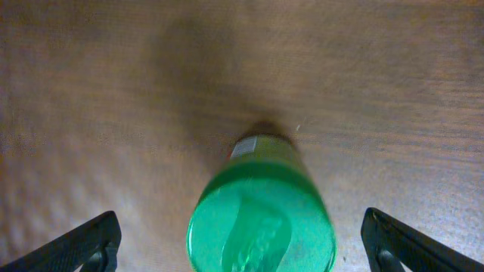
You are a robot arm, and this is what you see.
end effector tip to the round green-lidded jar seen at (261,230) distance (centimetres): 1.4
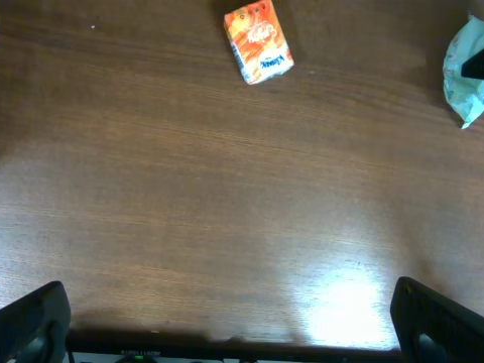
end effector tip to the orange carton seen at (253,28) distance (centimetres): 31.3
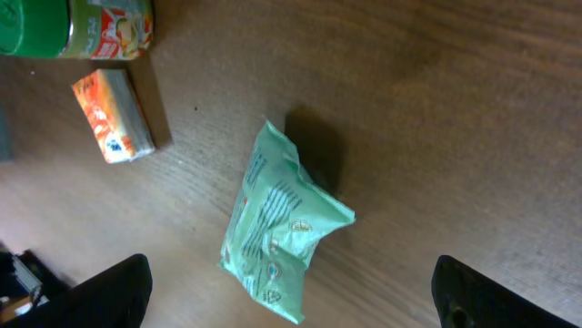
end effector tip to the round green-lidded jar seen at (51,28) distance (centimetres): 19.6
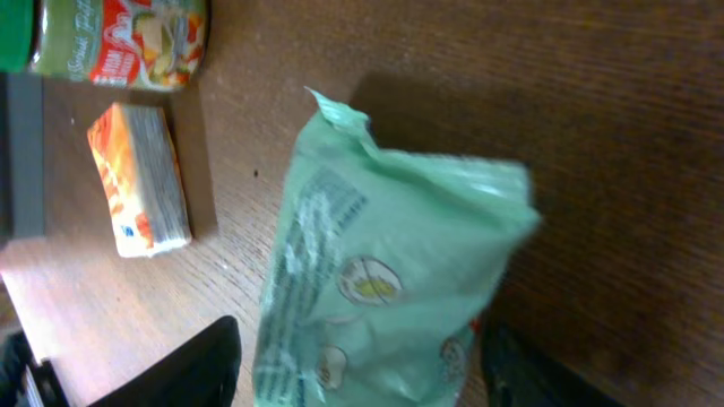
end effector tip to the green lid distance (centimetres): 15.1
